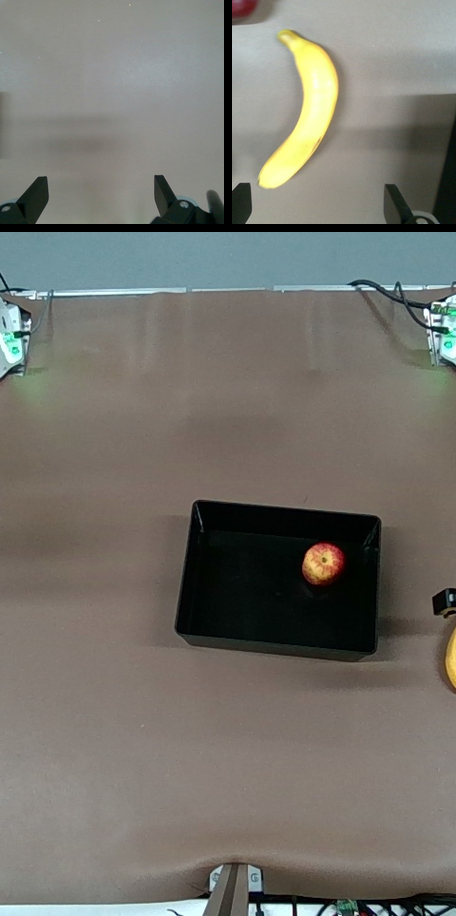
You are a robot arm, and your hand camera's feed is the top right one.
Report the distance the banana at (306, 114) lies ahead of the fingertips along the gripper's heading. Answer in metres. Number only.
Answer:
0.084
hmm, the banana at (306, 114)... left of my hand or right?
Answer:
left
